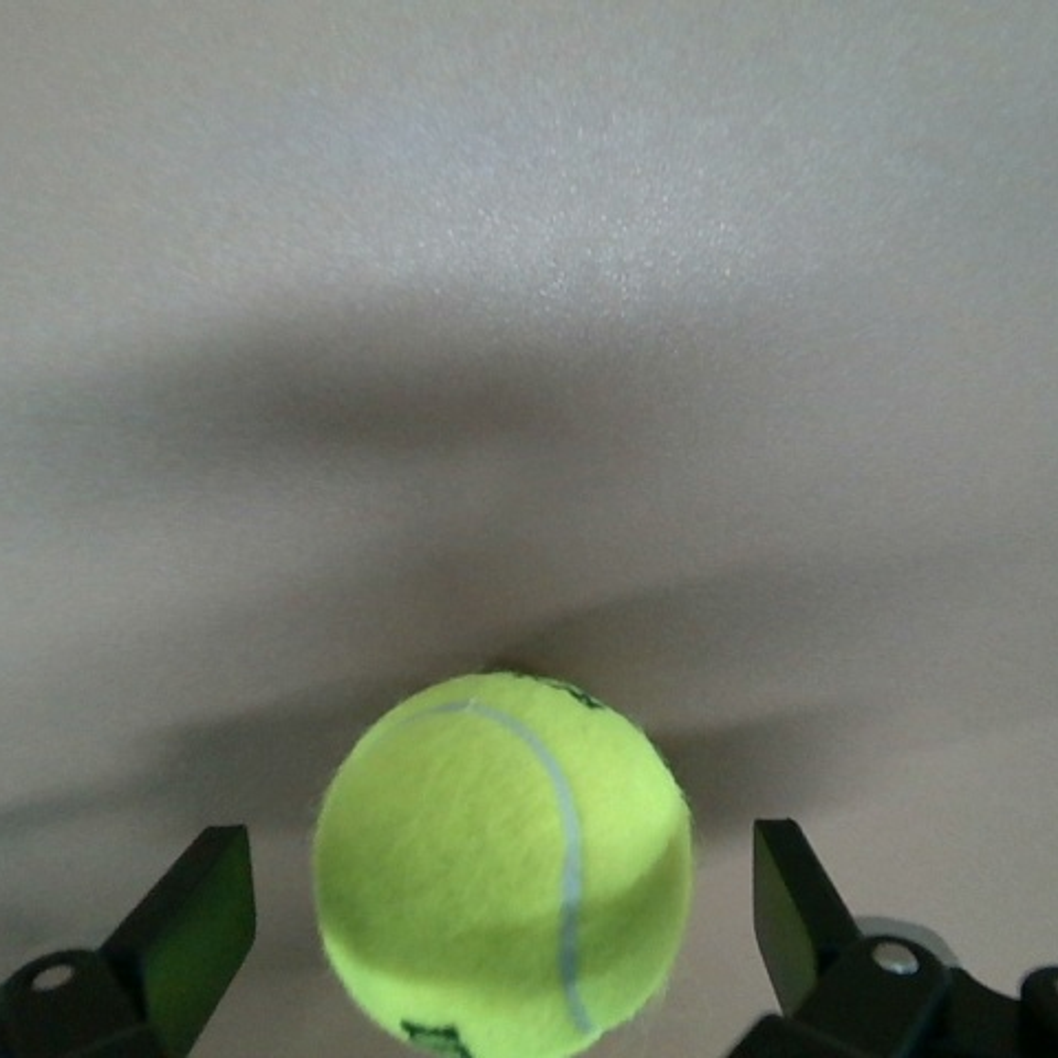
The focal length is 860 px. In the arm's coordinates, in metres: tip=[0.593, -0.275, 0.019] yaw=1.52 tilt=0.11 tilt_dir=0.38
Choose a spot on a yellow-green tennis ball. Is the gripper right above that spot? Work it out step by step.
Yellow-green tennis ball: at (503, 860)
Going straight down, the gripper lands at: (504, 843)
Offset right in the image ~ 0.000 m
Offset up in the image ~ 0.017 m
Image right, in the arm's axes = (cos(yaw), sin(yaw)) = (cos(1.52), sin(1.52)) = (0.051, 0.999)
Image up, in the arm's axes = (-sin(yaw), cos(yaw)) = (-0.999, 0.051)
Move = offset right * image right + offset up * image up = 0.000 * (0.051, 0.999) + 0.017 * (-0.999, 0.051) = (-0.017, 0.001) m
Goal = tip + move = (0.593, -0.275) + (-0.017, 0.001) = (0.576, -0.274) m
Length of the move = sqrt((-0.017)**2 + 0.001**2) = 0.017 m
Lined up (within 0.02 m)? 0.017 < 0.02, so yes
